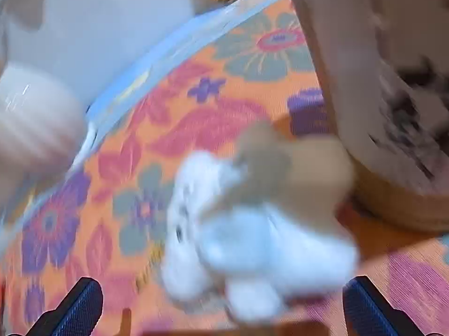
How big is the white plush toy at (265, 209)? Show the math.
Real size ≈ 7.8 cm
Edge pixels: (253, 323), (275, 131)
Size in the image = √((275 - 253)² + (323 - 131)²) = 193 px
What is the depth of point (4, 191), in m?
0.330
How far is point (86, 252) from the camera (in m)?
0.190
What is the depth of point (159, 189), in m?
0.185
